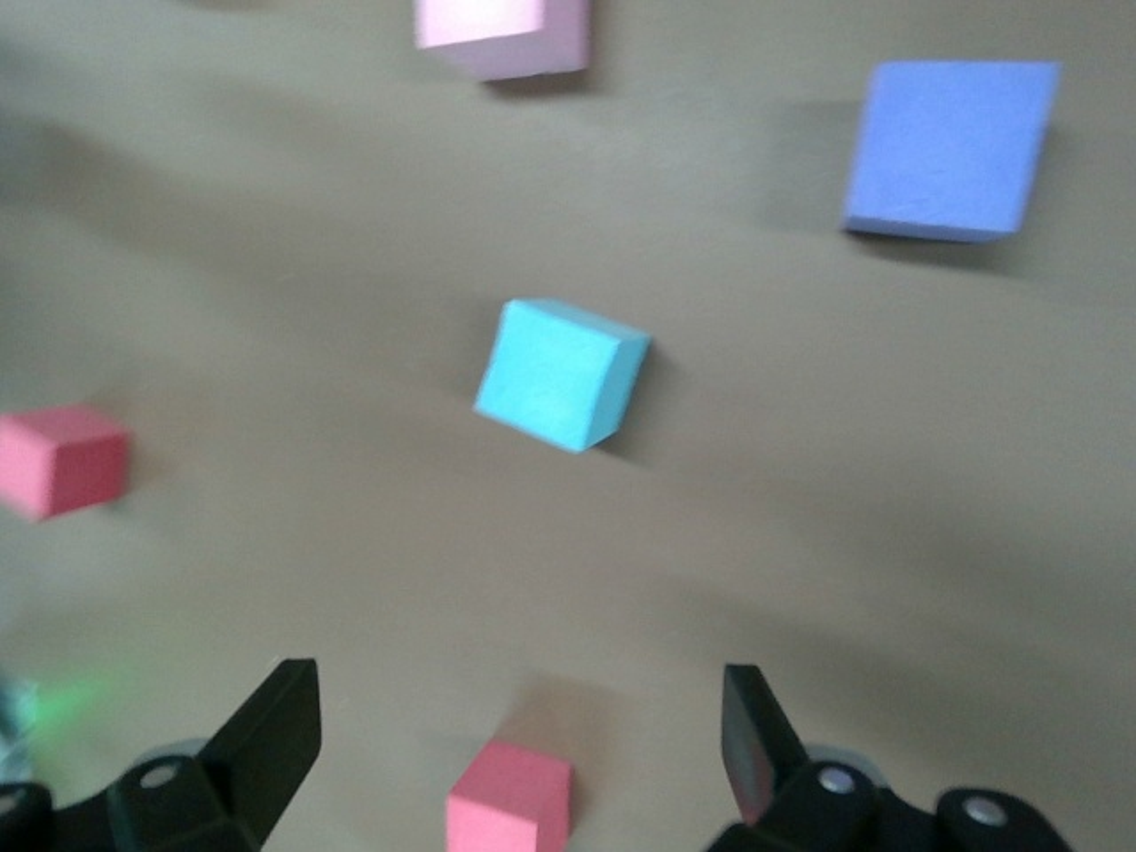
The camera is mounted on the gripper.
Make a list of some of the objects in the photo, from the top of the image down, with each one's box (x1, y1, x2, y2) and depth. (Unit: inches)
pink cube: [415, 0, 589, 80], 13.0 in
blue cube: [845, 60, 1060, 243], 10.3 in
blue cube: [474, 300, 650, 453], 13.4 in
pink cube: [0, 405, 130, 520], 19.8 in
pink cube: [447, 740, 573, 852], 16.1 in

